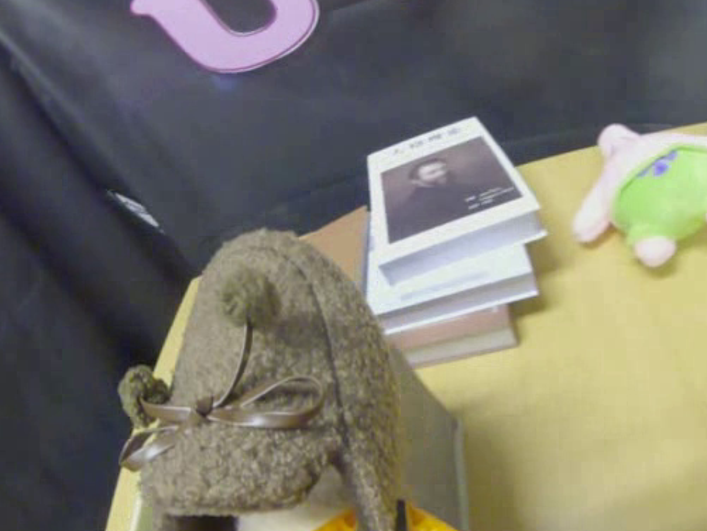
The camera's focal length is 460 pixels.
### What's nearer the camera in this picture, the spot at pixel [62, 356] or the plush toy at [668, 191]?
Pretty sure it's the plush toy at [668, 191].

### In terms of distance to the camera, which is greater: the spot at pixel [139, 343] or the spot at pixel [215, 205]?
I think the spot at pixel [215, 205].

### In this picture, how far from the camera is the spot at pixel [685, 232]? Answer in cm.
Somewhere near 37.7 centimetres.

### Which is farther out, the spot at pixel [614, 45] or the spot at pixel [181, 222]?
The spot at pixel [181, 222] is the farther one.

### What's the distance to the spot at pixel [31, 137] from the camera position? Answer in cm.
That's 76.6 centimetres.

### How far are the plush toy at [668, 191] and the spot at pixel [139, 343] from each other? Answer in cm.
Somewhere around 93.4 centimetres.

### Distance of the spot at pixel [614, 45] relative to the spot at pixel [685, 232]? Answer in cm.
Close to 47.2 centimetres.

